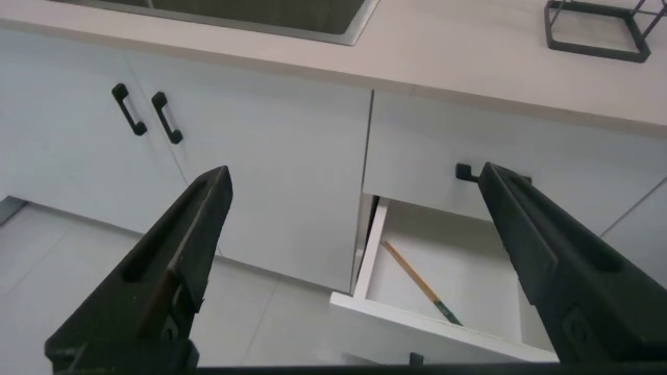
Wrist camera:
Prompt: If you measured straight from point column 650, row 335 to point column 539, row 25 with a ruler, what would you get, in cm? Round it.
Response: ~55 cm

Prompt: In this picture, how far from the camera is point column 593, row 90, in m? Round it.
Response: 0.39 m.

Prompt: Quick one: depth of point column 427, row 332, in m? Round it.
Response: Close to 0.43 m.

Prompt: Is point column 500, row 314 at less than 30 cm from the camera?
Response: nope

